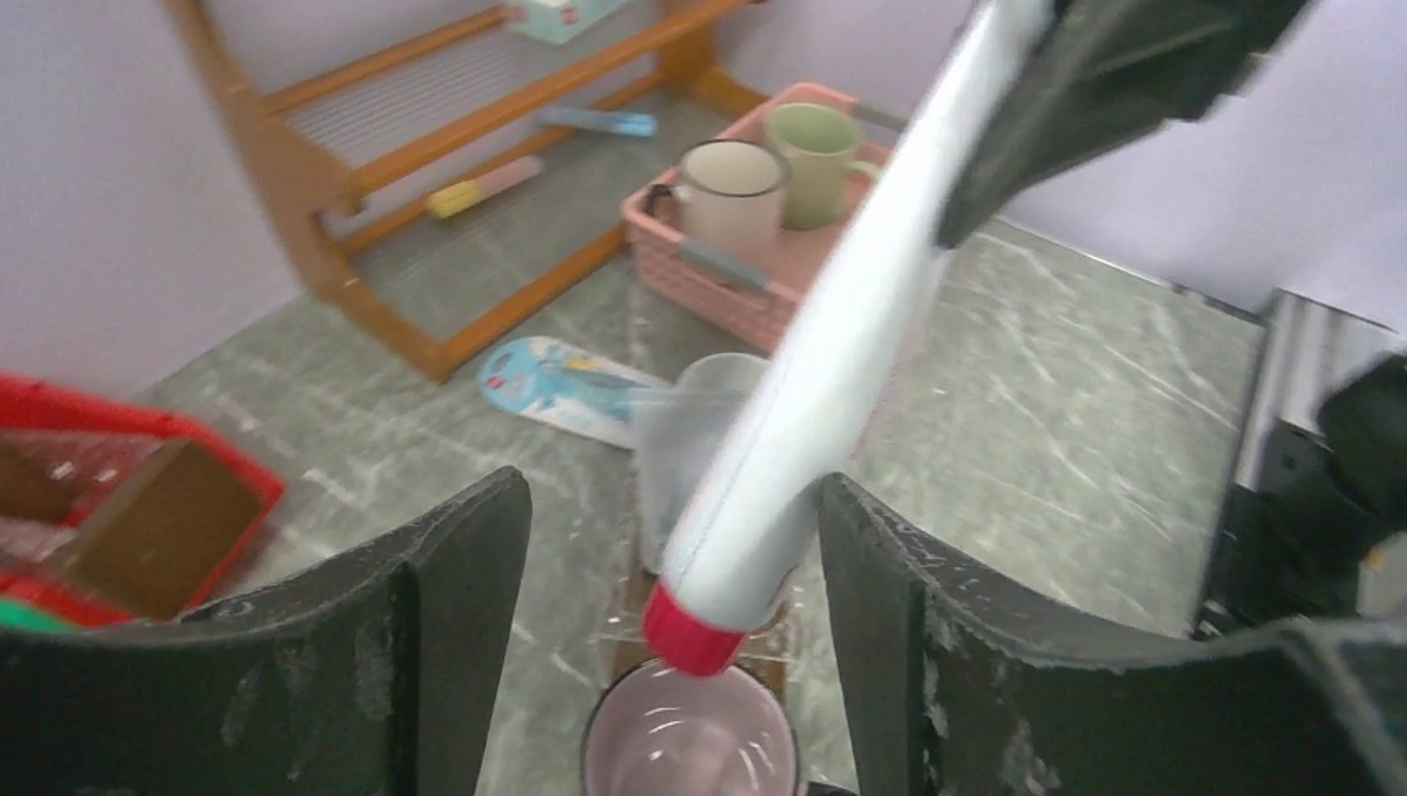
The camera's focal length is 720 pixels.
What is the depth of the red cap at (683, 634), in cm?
16.5
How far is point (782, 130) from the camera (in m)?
0.672
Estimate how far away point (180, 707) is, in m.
0.051
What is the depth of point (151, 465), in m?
0.350
